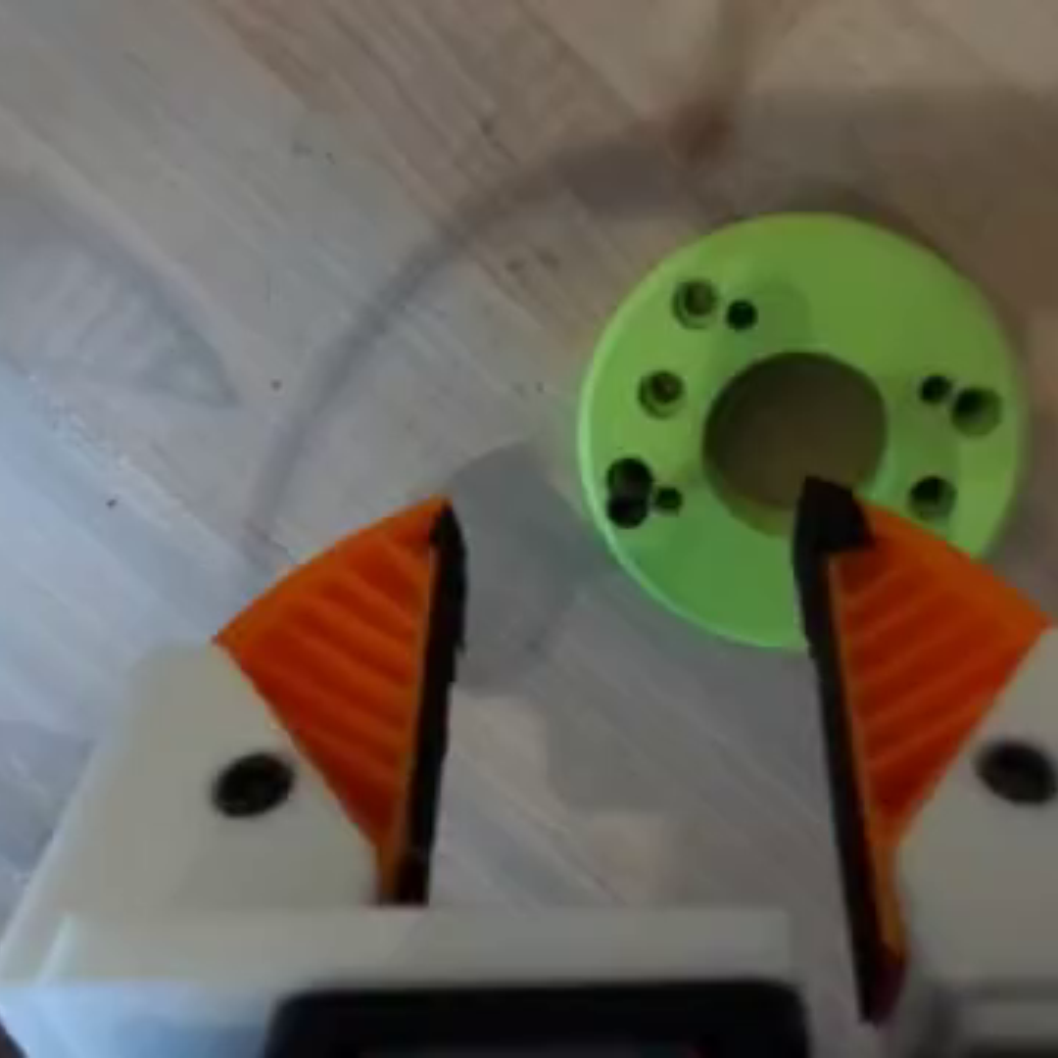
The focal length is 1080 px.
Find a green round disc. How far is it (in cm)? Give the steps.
Pixel: (800, 318)
Edges: (597, 520), (993, 319)
Size in pixels = sqrt((993 - 597)^2 + (520 - 319)^2) = 444 px
Physical size ≈ 8.6 cm
Depth = focal length * physical size / size in pixels = 1080 * 8.6 / 444 = 20.9 cm
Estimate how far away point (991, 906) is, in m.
0.122
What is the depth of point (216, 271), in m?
0.236
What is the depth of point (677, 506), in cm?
22.2
